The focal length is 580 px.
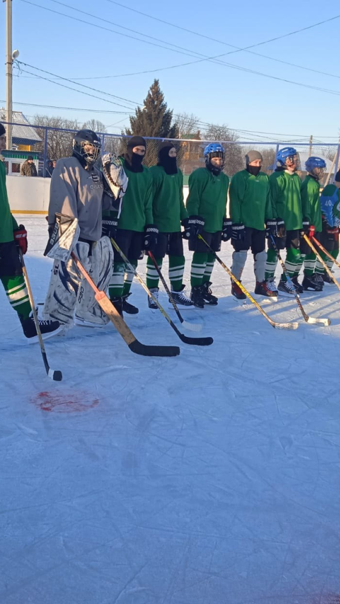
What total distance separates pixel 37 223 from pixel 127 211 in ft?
23.8

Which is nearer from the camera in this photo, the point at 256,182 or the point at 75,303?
the point at 75,303

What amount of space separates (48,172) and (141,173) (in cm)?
948

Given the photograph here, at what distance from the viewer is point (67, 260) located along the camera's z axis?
148 inches

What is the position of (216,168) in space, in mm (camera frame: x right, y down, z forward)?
(416, -1197, 5252)

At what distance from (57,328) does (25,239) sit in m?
0.67

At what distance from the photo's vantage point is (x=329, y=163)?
41.5 ft

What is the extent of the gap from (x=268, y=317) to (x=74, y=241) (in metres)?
1.82

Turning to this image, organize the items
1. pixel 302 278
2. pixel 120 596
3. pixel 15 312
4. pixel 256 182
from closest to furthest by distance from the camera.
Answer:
pixel 120 596, pixel 15 312, pixel 256 182, pixel 302 278

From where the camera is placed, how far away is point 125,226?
4.55m

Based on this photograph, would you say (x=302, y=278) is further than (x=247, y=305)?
Yes

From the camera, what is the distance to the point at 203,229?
213 inches

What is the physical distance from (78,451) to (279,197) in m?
4.31

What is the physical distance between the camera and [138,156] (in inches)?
178

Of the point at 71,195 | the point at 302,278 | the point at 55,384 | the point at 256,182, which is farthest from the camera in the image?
the point at 302,278

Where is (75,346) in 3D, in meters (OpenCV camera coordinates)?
(-0.64, 0.30, 3.93)

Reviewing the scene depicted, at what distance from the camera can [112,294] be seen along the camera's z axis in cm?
454

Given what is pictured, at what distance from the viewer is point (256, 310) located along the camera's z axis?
216 inches

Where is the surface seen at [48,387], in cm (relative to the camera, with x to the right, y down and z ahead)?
(-65, 46, 310)

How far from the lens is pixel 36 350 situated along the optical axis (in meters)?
3.73

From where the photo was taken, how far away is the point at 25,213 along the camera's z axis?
12.7m

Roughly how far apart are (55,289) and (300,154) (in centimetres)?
1028
